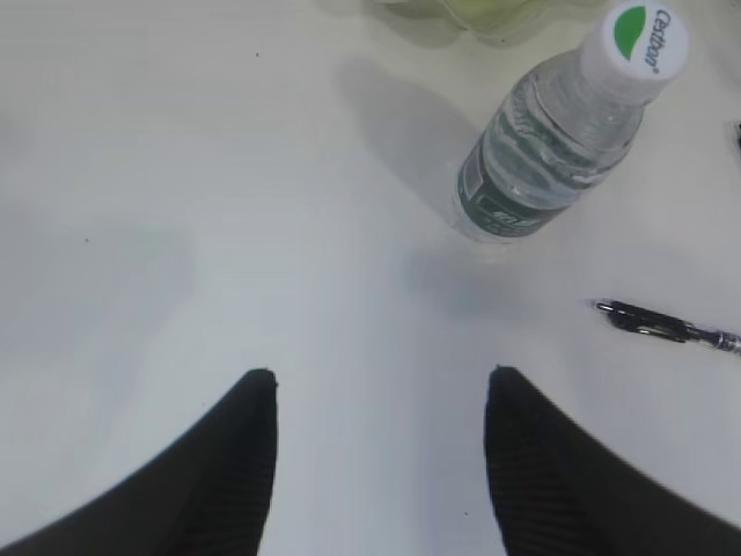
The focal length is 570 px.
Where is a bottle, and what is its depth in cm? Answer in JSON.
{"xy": [567, 122], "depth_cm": 22.4}
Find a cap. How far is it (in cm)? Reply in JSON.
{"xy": [633, 52], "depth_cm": 18.8}
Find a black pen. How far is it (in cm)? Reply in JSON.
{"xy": [626, 317], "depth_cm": 34.5}
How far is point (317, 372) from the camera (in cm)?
32.3
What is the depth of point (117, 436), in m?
0.306
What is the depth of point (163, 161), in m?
0.343
